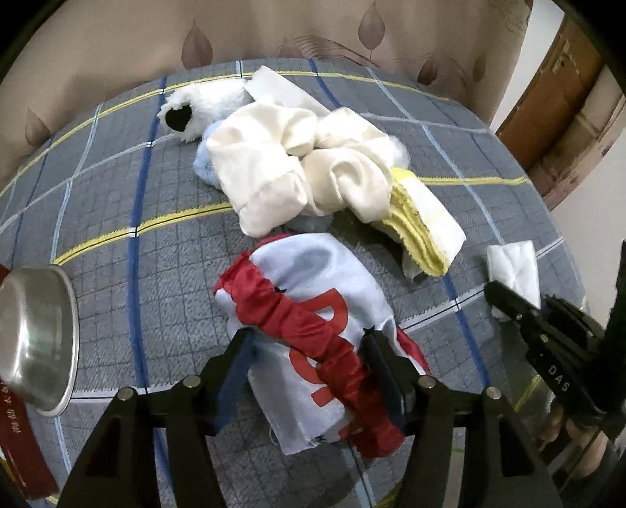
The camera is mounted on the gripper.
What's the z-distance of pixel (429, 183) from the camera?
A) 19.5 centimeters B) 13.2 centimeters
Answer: A)
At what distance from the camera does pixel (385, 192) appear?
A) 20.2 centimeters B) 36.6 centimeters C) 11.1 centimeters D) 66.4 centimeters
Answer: C)
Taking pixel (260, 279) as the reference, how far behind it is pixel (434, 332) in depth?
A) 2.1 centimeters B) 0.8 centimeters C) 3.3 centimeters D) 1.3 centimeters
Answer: C)
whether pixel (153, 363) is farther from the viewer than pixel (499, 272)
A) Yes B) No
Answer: B)
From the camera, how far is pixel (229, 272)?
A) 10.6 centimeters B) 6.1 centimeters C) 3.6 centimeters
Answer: A)
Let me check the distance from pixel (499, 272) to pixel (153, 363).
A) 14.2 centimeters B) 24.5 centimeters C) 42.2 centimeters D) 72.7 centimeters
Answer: B)
